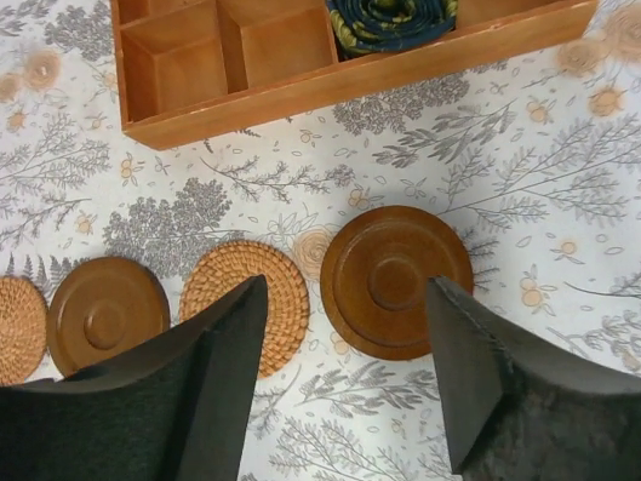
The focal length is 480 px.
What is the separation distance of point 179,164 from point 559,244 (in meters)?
0.303

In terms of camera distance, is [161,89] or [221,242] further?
[161,89]

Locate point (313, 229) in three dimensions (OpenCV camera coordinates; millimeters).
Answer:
(-5, -9, 367)

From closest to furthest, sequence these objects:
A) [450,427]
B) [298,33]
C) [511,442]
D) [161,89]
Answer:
1. [511,442]
2. [450,427]
3. [298,33]
4. [161,89]

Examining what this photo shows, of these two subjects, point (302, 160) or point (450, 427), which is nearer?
point (450, 427)

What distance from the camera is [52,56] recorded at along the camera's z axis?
456mm

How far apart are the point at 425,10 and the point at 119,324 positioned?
0.334m

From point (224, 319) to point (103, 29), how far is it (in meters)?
0.436

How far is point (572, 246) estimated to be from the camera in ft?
1.033

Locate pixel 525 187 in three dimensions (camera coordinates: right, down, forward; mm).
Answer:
(145, -38, 328)

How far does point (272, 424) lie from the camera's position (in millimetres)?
359

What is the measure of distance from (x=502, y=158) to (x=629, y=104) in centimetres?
9.4

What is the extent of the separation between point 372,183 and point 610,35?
0.660ft

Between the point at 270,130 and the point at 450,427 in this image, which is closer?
the point at 450,427

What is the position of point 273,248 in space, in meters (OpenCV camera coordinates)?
(-0.036, 0.006, 0.369)

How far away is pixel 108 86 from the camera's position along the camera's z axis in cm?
43.4

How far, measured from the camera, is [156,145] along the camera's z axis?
1.310 ft

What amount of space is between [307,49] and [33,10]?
11.48 inches

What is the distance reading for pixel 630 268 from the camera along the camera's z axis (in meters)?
0.303

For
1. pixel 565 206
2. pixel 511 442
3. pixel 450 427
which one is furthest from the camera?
pixel 565 206

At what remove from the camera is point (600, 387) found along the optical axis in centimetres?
6.1

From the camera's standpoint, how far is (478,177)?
0.337m

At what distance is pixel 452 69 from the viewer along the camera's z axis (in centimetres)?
34.5
